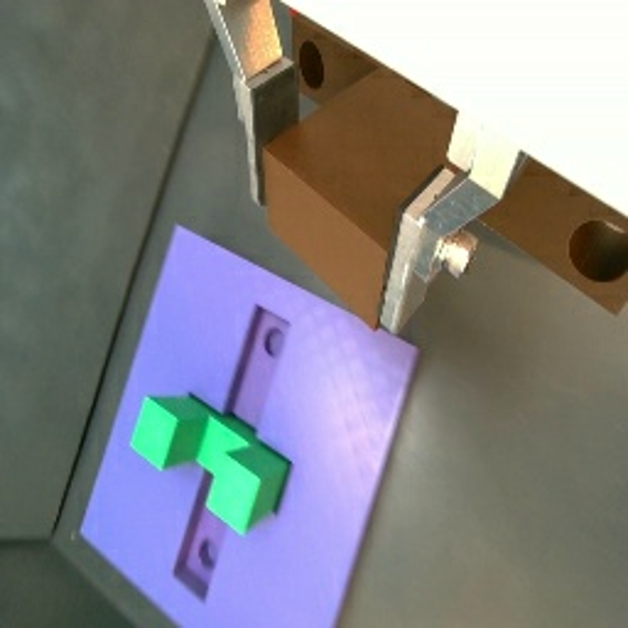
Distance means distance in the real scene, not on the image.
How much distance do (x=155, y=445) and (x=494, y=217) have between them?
0.241m

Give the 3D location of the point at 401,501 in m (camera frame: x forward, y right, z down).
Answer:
(0.324, 0.080, 0.117)

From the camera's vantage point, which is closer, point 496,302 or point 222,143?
point 496,302

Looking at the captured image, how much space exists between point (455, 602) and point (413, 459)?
8.7 cm

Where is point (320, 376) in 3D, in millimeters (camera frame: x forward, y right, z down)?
(301, 11, 35)

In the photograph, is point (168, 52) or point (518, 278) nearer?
point (518, 278)

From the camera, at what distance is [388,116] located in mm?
170

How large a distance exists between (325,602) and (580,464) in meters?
0.209

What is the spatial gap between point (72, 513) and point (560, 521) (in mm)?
471

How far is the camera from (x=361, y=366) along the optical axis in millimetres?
293

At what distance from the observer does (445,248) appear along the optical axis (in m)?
0.114

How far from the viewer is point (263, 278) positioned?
32.4 cm

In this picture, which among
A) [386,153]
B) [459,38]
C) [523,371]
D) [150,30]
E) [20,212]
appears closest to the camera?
[459,38]

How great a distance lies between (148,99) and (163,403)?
26.1 cm

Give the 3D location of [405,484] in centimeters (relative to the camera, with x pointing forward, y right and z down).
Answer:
(32.4, 8.4, 10.7)

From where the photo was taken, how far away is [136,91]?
39.9cm

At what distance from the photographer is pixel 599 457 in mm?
288

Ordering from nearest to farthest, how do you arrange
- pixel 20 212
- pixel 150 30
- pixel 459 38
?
1. pixel 459 38
2. pixel 20 212
3. pixel 150 30

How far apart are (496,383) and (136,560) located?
0.325m

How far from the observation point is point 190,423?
0.287 metres

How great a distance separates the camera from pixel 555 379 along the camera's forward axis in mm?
302

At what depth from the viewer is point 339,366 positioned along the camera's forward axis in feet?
0.977

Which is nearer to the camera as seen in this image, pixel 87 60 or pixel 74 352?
pixel 87 60
